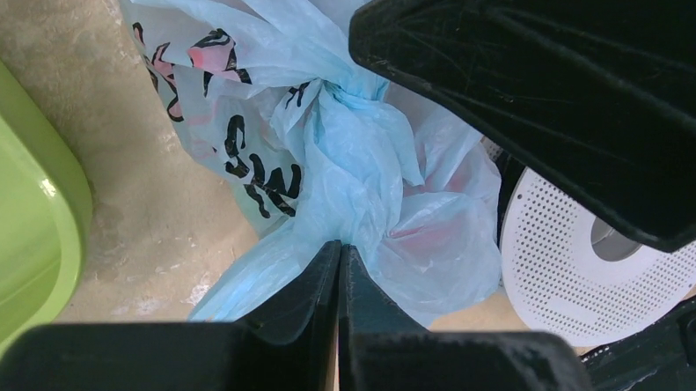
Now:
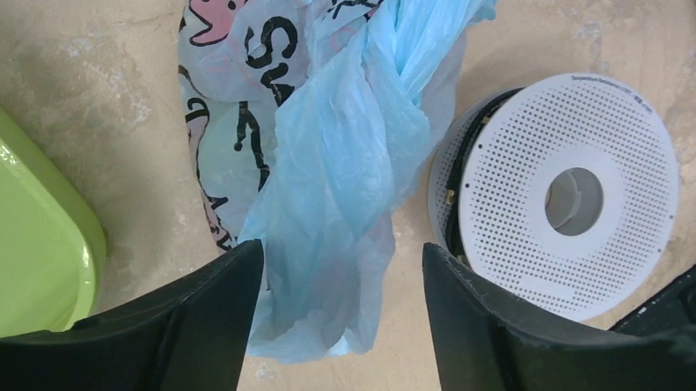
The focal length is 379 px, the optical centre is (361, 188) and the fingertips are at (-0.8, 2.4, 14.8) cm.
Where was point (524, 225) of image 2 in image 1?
[567, 246]
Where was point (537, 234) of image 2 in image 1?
[576, 255]
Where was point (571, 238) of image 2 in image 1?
[606, 262]
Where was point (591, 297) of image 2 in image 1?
[612, 324]
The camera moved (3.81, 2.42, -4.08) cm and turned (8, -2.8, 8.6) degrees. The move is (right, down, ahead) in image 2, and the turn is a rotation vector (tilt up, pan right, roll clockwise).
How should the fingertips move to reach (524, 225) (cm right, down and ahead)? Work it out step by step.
Match in image 1: (567, 246)
Lens distortion: small
Corrected for the turn = (567, 246) rotated by (-8, 2.8, -8.6) degrees = (608, 269)
Parallax in x = 608 − 524 = 84 px
Pixels from centre = 608 − 361 = 247 px
Depth = (focal length × move right − pixels from centre × move ahead) ÷ parallax = (379 × 3.81 − 247 × (-4.08)) ÷ 84 = (1443.99 − (-1007.76)) ÷ 84 = 2451.75 ÷ 84 = 29.2 cm
Right of the camera ≈ 12.7 cm
Down from the camera ≈ 2.9 cm
Offset = (right, down, depth) − fingertips = (12.7, 2.9, 29.2) − (-0.8, 2.4, 14.8) = (13.5, 0.5, 14.4) cm
Is that point where the fingertips would close? no
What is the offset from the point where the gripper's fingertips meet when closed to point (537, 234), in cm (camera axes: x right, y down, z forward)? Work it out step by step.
Match in image 1: (576, 255)
Lens distortion: small
Corrected for the turn = (576, 255) rotated by (-8, 2.8, -8.6) degrees = (620, 277)
Parallax in x = 620 − 537 = 83 px
Pixels from centre = 620 − 361 = 259 px
Depth = (focal length × move right − pixels from centre × move ahead) ÷ parallax = (379 × 3.81 − 259 × (-4.08)) ÷ 83 = (1443.99 − (-1056.72)) ÷ 83 = 2500.71 ÷ 83 = 30.1 cm
Right of the camera = (x − centre x) × depth ÷ focal length = (537 − 361) × 30.1 ÷ 379 = 14.0 cm
Down from the camera = (y − centre y) × depth ÷ focal length = (234 − 188) × 30.1 ÷ 379 = 3.7 cm
Offset = (right, down, depth) − fingertips = (14.0, 3.7, 30.1) − (-0.8, 2.4, 14.8) = (14.8, 1.3, 15.3) cm
Is that point where the fingertips would close? no
